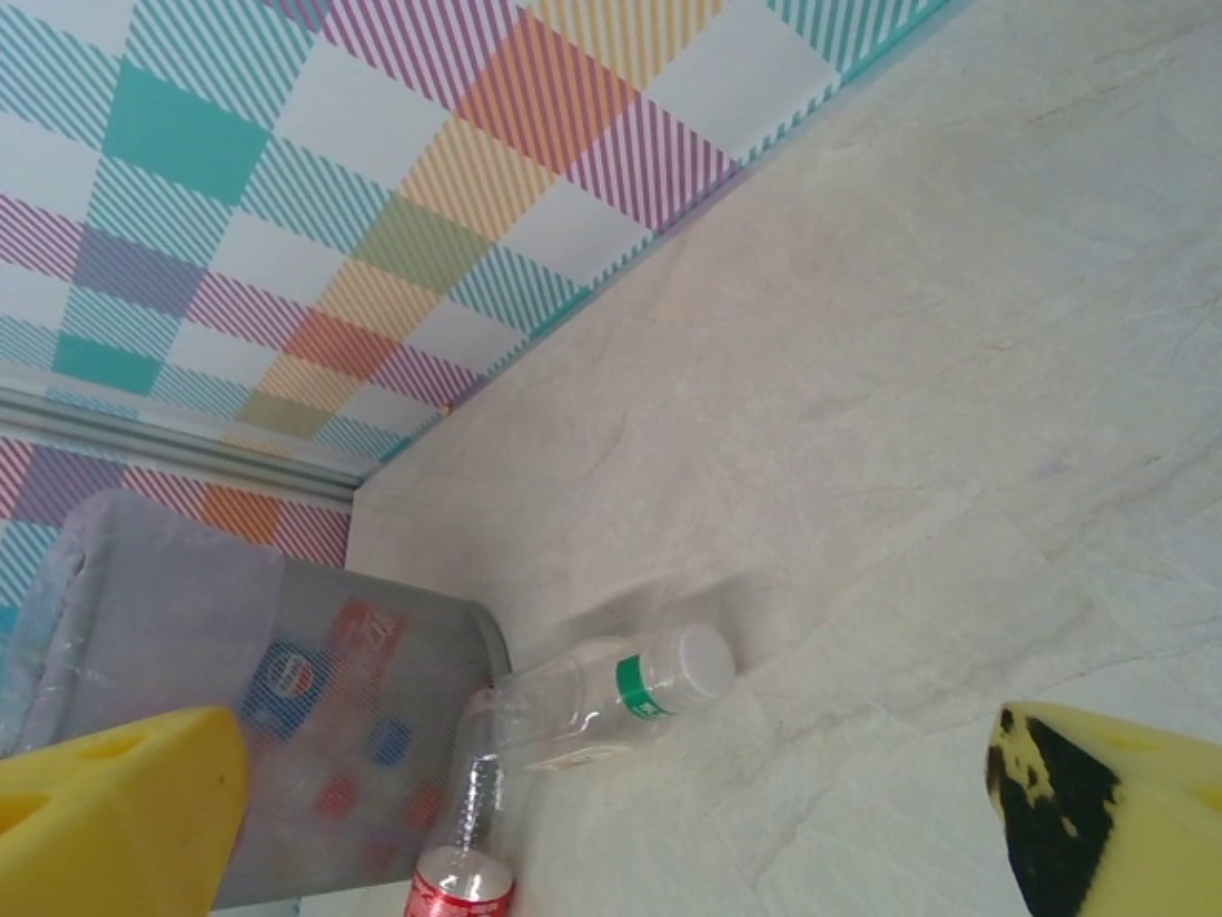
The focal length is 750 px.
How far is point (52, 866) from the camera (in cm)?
6.3
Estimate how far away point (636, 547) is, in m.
0.483
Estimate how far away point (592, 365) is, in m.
0.582
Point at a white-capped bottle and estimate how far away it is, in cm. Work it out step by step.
Position in the image: (596, 702)
Edges: (593, 639), (630, 748)
Apparent span = sqrt((630 - 593)^2 + (748 - 639)^2) = 115 px
Actual span ≈ 6.3 cm
Depth = focal length * actual span / apparent span = 750 * 6.3 / 115 = 41.1 cm
